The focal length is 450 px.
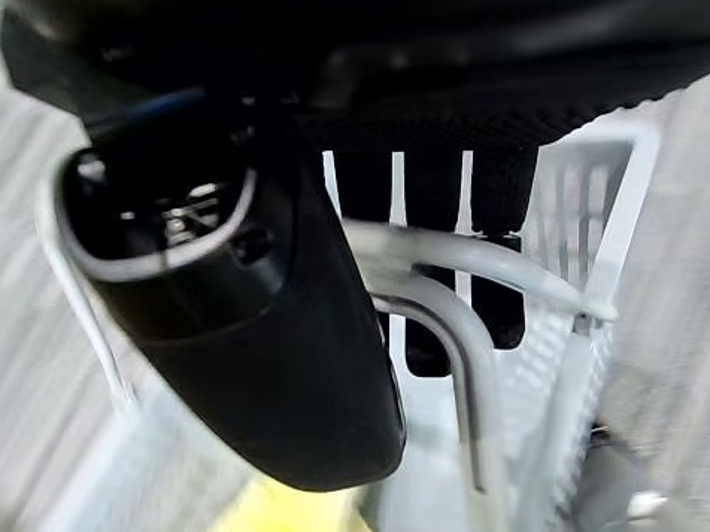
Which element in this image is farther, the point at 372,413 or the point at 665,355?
the point at 665,355

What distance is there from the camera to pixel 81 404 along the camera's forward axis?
33.48 inches

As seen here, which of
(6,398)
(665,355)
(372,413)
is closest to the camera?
(372,413)

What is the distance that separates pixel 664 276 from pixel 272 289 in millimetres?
650

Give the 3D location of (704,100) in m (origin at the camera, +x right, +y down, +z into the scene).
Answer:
(0.497, -0.236, 0.616)

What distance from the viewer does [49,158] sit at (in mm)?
1090

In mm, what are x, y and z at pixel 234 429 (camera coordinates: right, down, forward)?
(-19, 26, 71)

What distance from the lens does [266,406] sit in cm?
6.8

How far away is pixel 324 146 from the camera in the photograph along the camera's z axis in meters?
0.08

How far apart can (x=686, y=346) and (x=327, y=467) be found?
611mm

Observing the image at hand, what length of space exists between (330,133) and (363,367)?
36 mm

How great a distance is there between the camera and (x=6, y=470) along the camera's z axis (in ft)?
2.82

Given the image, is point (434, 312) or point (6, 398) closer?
point (434, 312)

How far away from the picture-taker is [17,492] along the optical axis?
0.84m

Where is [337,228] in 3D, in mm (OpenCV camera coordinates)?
(-2, -5, 66)

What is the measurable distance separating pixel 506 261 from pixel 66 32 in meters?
0.09

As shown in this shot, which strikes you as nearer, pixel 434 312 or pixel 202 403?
pixel 202 403

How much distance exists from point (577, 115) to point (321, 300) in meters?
0.04

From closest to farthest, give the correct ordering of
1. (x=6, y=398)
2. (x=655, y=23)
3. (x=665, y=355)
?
(x=655, y=23) → (x=665, y=355) → (x=6, y=398)

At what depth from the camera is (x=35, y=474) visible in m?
0.84

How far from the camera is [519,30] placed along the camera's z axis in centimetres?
4.7

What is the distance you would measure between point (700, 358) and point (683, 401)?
0.06m

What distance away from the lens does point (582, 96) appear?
0.06 m
